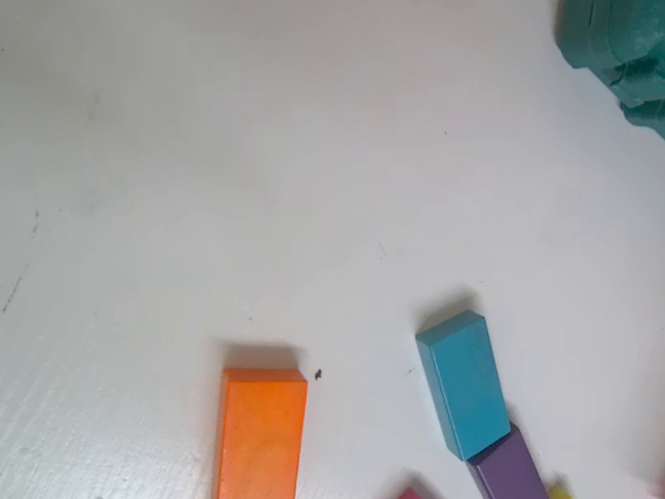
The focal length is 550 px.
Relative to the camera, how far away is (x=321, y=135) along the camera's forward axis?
0.216 m

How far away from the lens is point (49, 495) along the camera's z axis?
0.668 feet

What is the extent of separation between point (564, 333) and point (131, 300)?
195mm

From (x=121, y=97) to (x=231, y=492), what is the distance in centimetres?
12.8

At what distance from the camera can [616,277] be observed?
271 mm

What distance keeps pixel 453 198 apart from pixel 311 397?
98 millimetres

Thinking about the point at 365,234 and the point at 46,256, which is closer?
the point at 46,256

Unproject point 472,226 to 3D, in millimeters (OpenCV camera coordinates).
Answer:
(63, -10, 239)

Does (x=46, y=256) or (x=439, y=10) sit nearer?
(x=46, y=256)

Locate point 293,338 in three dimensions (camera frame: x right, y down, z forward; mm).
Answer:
(-13, 33, 221)

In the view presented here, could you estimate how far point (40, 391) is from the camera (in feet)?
0.655

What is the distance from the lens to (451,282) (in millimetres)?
239

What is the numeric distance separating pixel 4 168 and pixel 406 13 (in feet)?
0.456

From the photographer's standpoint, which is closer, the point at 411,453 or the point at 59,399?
the point at 59,399

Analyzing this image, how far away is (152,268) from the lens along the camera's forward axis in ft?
0.672

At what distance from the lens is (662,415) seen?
0.297m

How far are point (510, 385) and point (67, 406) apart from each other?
181 millimetres

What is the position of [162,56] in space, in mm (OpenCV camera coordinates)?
(-49, -54, 200)

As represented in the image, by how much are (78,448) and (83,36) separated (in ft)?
0.399

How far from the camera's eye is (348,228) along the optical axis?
223 mm

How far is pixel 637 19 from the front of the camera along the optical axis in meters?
0.196

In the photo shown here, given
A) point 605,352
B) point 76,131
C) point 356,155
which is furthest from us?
point 605,352

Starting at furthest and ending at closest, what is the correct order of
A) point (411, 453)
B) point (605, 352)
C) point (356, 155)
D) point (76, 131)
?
point (605, 352) > point (411, 453) > point (356, 155) > point (76, 131)
